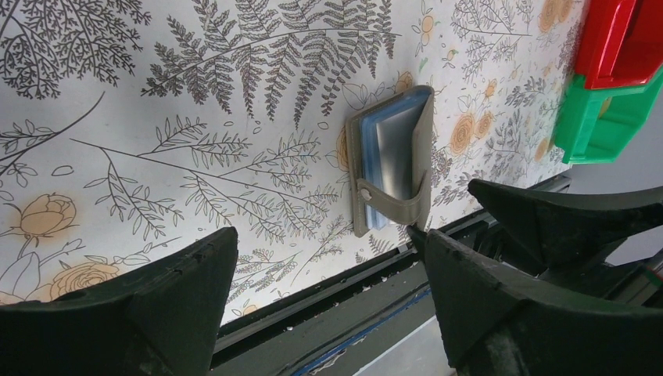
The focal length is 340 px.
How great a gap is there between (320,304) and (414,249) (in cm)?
13.1

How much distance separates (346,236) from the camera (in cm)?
27.0

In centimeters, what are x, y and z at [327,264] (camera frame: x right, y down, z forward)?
(-0.5, 5.8, 26.8)

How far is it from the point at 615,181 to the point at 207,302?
0.818 metres

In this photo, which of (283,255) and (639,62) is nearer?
(283,255)

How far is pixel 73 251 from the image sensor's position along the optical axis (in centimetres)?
14.5

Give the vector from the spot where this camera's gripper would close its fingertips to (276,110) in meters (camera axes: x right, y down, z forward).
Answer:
(-0.029, -0.063, 0.035)

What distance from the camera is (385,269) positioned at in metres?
0.336

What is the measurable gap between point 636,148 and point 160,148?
80.5cm

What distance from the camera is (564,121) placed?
1.643 feet

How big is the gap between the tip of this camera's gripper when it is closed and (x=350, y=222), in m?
0.119

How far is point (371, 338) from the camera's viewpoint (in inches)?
14.35

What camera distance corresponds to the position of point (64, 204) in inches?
5.37

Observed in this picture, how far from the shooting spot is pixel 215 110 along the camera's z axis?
0.533 ft

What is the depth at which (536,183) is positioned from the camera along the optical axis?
0.579 m

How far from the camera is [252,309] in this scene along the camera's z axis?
0.231 metres

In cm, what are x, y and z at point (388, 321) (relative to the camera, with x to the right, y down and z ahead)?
(6.3, 14.6, 37.7)

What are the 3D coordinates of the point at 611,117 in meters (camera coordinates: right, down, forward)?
(0.475, -0.127, 0.568)

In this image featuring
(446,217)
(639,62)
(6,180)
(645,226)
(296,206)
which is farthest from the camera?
(639,62)

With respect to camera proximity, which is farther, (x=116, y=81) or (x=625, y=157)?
(x=625, y=157)

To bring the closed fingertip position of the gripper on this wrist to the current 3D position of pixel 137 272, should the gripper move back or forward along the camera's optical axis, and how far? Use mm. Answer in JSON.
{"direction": "back", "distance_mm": 58}

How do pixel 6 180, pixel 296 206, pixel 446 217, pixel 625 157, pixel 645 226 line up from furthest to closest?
pixel 625 157 → pixel 446 217 → pixel 296 206 → pixel 645 226 → pixel 6 180

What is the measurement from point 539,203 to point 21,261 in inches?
10.37

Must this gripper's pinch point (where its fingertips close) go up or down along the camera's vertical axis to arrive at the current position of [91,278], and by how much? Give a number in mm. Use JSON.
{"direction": "down", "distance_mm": 21}

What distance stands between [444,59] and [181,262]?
24.8cm

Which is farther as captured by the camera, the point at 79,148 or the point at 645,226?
the point at 645,226

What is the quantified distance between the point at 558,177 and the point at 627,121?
16.0 cm
